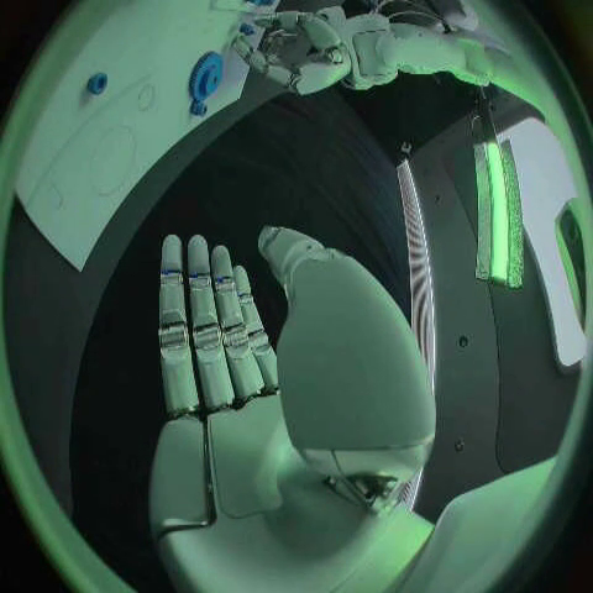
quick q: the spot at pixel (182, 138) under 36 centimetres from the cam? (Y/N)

Y

